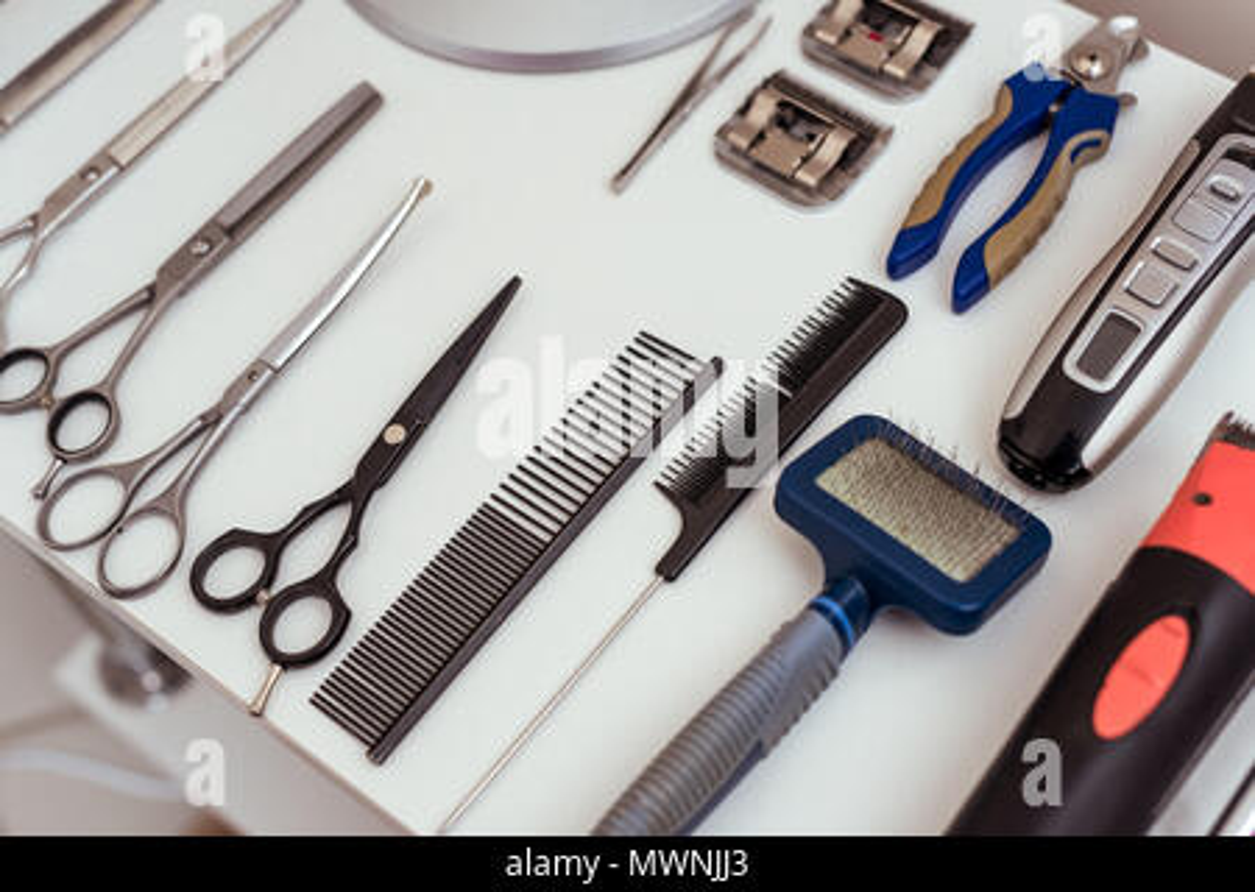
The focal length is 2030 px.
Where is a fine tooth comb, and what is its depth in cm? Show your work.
Location: (743, 452)
Edge pixels: (442, 832), (871, 285)
Size in pixels = √((871 − 442)² + (832 − 285)²) = 695 px
Real size ≈ 21.1 cm
Depth = focal length × real size / size in pixels = 2030 × 21.1 / 695 = 61.6 cm
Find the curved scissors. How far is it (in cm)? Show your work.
Location: (322, 508)
Edge pixels: (249, 709), (517, 280)
Size in pixels = √((517 − 249)² + (709 − 280)²) = 506 px
Real size ≈ 15.3 cm
Depth = focal length × real size / size in pixels = 2030 × 15.3 / 506 = 61.4 cm
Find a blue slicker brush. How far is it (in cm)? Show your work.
Location: (868, 572)
Edge pixels: (628, 834), (963, 472)
Size in pixels = √((963 − 628)² + (834 − 472)²) = 493 px
Real size ≈ 13.7 cm
Depth = focal length × real size / size in pixels = 2030 × 13.7 / 493 = 56.4 cm
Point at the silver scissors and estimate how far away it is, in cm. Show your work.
Location: (204, 430)
Edge pixels: (99, 581), (428, 185)
Size in pixels = √((428 − 99)² + (581 − 185)²) = 515 px
Real size ≈ 15.8 cm
Depth = focal length × real size / size in pixels = 2030 × 15.8 / 515 = 62.3 cm
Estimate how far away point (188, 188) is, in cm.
68.5
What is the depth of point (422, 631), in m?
0.591
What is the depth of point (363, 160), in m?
0.687
